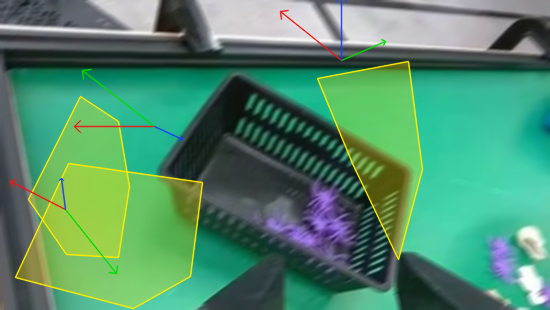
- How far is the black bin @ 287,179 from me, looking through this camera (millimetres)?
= 326
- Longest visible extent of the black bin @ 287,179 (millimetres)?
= 154
